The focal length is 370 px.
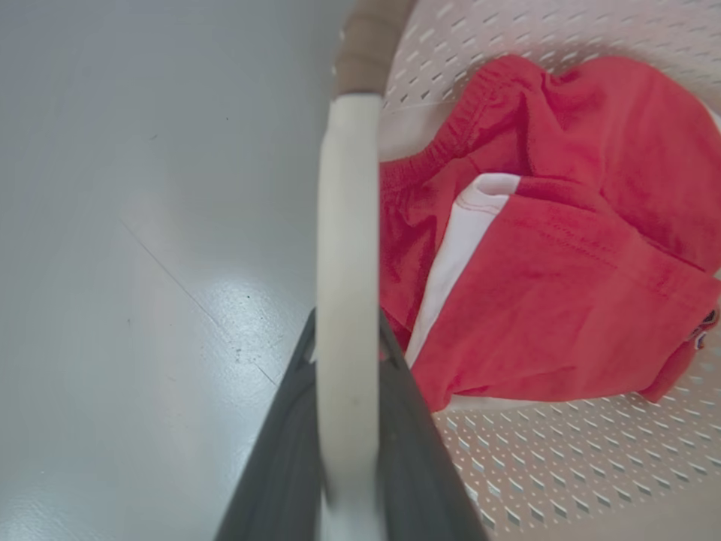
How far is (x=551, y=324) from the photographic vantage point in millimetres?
162

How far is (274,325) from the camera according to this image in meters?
0.229

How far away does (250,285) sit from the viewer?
0.222m

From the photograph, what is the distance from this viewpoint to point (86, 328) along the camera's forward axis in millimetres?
212

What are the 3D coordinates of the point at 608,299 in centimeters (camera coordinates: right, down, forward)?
(10.7, 1.3, 16.0)

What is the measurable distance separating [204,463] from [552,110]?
284 millimetres

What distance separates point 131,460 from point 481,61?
30.6 centimetres

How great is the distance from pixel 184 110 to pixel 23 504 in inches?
10.74

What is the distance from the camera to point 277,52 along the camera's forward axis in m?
0.194

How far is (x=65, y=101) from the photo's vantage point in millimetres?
184

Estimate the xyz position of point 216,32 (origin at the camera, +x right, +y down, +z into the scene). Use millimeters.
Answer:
(-77, -127, 188)

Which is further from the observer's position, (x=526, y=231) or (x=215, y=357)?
(x=215, y=357)

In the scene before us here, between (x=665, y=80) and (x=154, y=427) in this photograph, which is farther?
(x=154, y=427)

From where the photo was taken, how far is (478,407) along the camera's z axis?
212 millimetres

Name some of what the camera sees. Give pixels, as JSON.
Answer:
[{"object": "white loop handle", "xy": [346, 225]}]

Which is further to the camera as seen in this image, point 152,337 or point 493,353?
point 152,337

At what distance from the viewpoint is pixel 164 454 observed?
9.31 inches

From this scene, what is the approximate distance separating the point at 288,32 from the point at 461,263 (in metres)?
0.154
